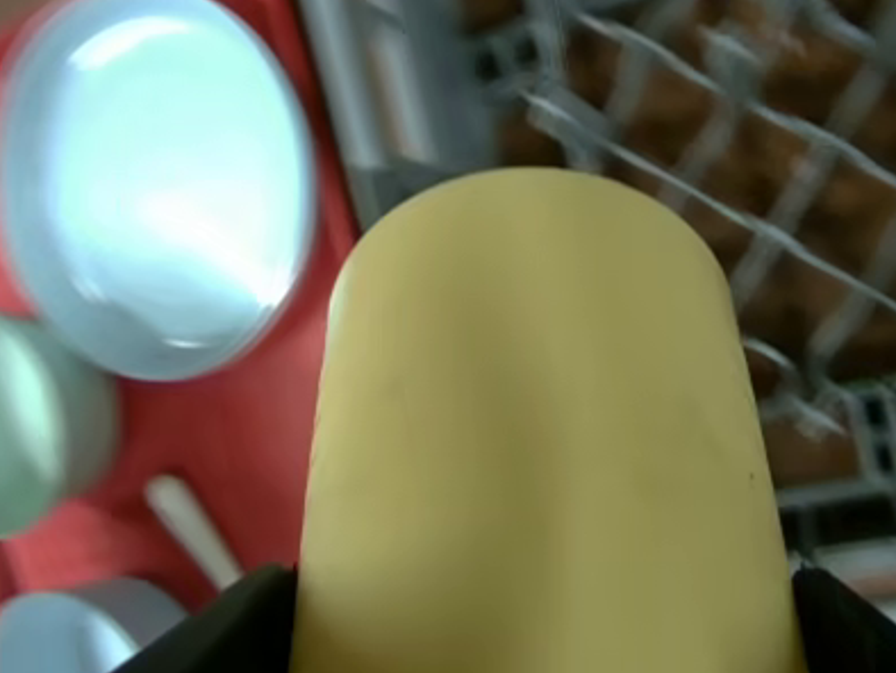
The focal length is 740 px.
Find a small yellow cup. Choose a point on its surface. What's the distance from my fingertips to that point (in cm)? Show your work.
Where the fingertips would meet: at (539, 603), depth ≈ 9.5 cm
Small yellow cup: at (544, 449), depth ≈ 7.9 cm
Ahead = object depth - fingertip depth = 7.9 - 9.5 = -1.6 cm
Right of the fingertips ≈ 0.1 cm
Down from the fingertips ≈ -2.2 cm
Distance = √(ahead² + right² + down²) = √((-1.6)² + 0.1² + (-2.2)²) = 2.7 cm
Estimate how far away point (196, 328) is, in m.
0.369
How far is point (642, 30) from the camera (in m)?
0.284
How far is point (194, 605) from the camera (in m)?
0.394
